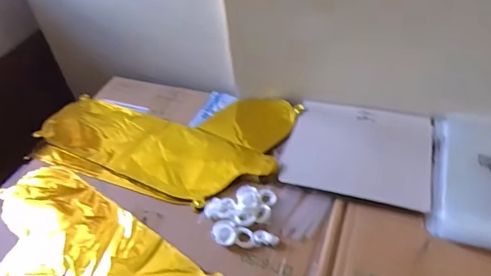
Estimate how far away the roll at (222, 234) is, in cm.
50.9
